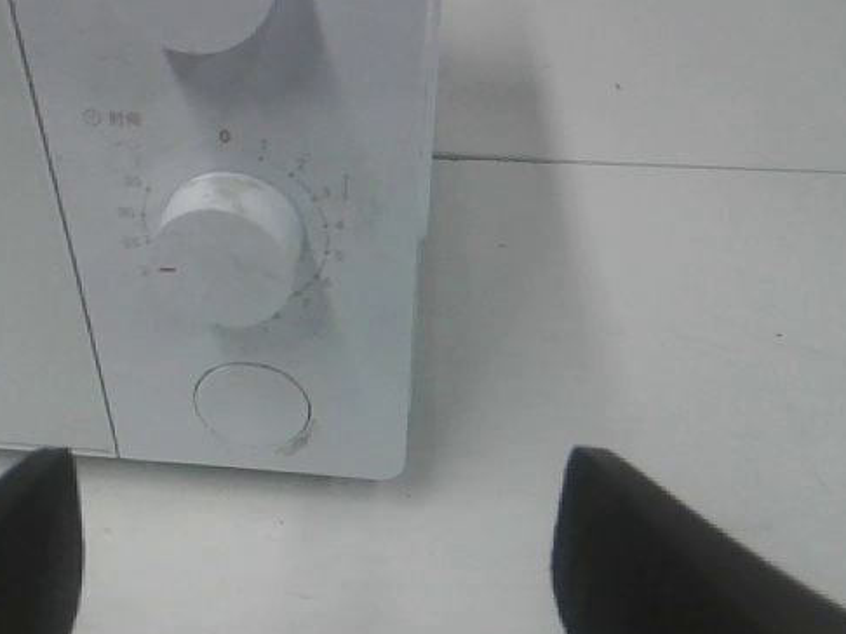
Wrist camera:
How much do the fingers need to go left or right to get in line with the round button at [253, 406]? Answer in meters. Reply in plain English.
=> Centering the tool tip on the round button at [253, 406] calls for a sideways translation of 0.016 m to the left.
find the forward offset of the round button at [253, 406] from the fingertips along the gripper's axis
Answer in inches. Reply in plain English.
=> The gripper's remaining advance to be level with the round button at [253, 406] is 5.2 in.
